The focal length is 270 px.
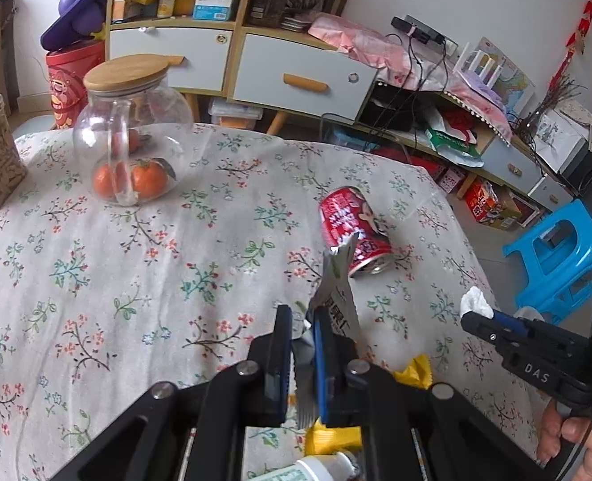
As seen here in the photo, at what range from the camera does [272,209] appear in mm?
289

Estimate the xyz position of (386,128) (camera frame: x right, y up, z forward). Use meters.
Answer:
(0.287, 0.359, 0.787)

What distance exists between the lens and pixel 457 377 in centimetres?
22.1

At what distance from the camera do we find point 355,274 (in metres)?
0.262

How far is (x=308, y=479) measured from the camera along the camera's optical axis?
0.117m

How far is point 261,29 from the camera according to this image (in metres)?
0.537

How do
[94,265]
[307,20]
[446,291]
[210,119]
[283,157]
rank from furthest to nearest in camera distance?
[210,119] > [307,20] > [283,157] > [446,291] > [94,265]

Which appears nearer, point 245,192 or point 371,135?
point 245,192

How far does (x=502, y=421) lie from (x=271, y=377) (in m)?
0.314

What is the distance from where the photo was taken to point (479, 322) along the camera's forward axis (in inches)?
7.27

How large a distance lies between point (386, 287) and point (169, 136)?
0.859 ft

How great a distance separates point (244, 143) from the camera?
1.120 ft

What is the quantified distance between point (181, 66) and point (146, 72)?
558 mm

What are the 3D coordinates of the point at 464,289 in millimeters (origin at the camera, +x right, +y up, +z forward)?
(216, -62, 299)

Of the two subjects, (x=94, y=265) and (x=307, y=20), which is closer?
(x=94, y=265)

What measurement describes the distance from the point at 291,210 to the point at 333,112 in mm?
555

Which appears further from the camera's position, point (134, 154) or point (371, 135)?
point (371, 135)

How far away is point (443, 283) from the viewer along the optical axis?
296mm

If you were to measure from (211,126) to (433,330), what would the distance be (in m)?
0.374

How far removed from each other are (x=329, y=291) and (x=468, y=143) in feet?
3.365

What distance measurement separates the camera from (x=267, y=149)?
0.347 meters

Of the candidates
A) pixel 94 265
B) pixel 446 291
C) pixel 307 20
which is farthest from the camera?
pixel 307 20

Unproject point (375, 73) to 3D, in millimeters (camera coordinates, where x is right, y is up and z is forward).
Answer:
(214, 459, 627)
